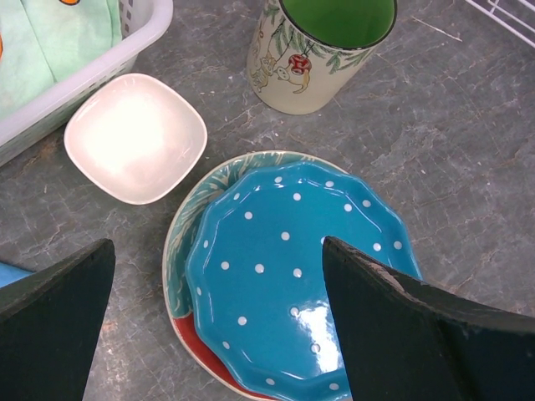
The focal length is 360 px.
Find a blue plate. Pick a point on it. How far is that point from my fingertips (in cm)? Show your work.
Where the fingertips would meet: pixel (216, 247), depth ≈ 14.9 cm
Blue plate: pixel (287, 267), depth ≈ 31.0 cm
Ahead = object depth − fingertip depth = 31.0 − 14.9 = 16.1 cm
Right of the fingertips ≈ 5.9 cm
Down from the fingertips ≈ 3.8 cm
Total distance = √(ahead² + right² + down²) = √(16.1² + 5.9² + 3.8²) = 17.6 cm
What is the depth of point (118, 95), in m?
0.309
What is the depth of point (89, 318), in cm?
12.0
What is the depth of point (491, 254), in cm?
37.5
